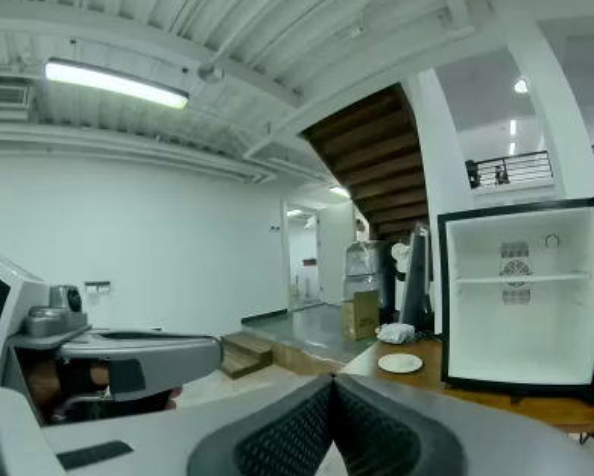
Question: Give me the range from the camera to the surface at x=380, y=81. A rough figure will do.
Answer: Its depth is about 256 cm.

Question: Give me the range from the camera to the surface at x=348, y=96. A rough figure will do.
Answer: Its depth is about 291 cm.

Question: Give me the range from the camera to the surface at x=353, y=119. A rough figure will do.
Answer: Its depth is about 348 cm.

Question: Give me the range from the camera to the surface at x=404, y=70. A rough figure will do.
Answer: Its depth is about 232 cm.

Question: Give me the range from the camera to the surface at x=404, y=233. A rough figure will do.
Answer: Its depth is about 489 cm.

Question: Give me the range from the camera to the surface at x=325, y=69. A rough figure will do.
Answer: Its depth is about 283 cm.

